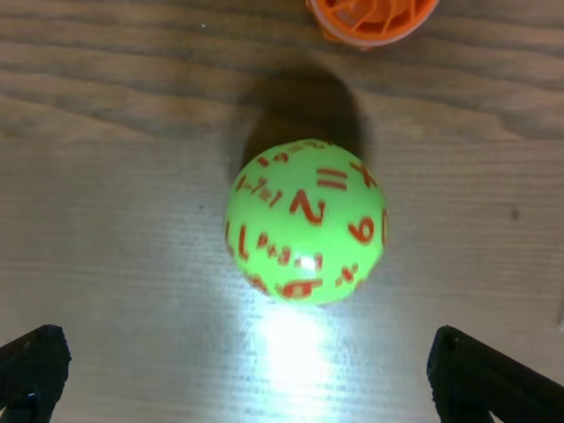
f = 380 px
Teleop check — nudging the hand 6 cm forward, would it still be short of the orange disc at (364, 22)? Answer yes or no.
yes
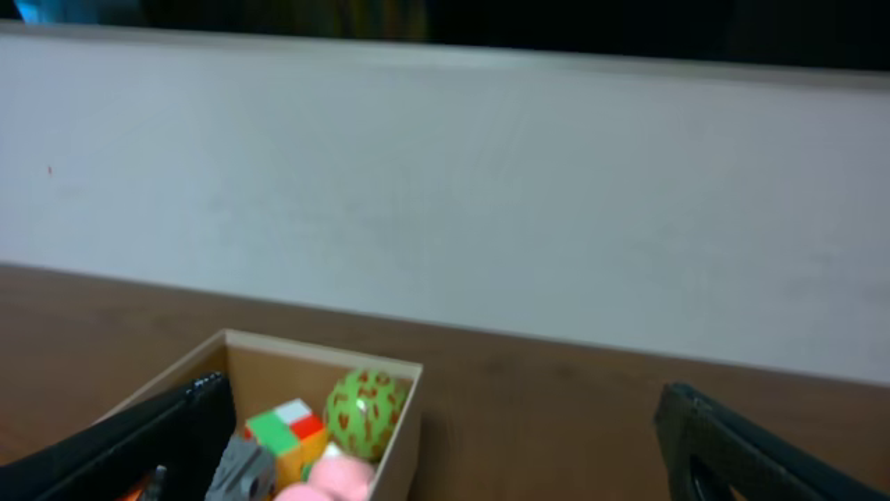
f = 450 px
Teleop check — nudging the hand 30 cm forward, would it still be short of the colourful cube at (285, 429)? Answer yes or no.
no
